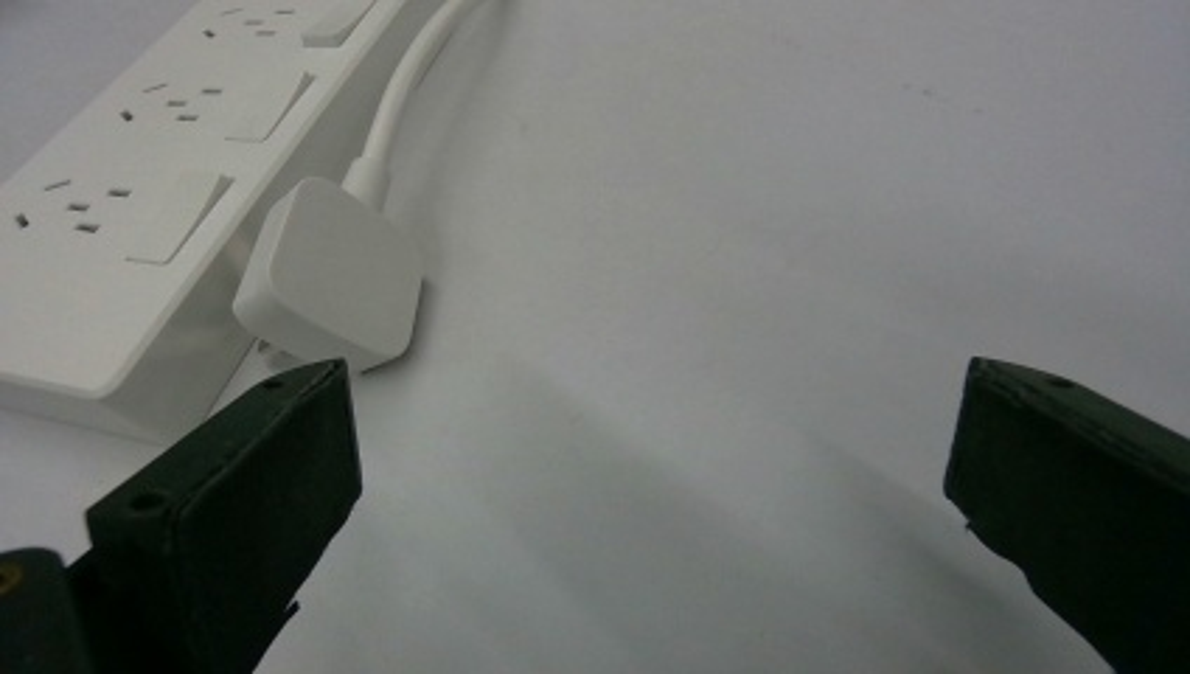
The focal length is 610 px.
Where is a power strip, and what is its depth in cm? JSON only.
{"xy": [234, 116], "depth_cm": 17.5}
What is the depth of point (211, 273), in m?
0.145
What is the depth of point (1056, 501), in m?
0.071
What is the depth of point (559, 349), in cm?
14.3
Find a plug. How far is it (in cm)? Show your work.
Position in the image: (329, 293)
Endpoints: (260, 242), (413, 319)
Apparent size = √((413 − 260)² + (319 − 242)²) = 171 px
Physical size ≈ 3.6 cm
Distance = focal length × physical size / apparent size = 610 × 3.6 / 171 = 12.8 cm
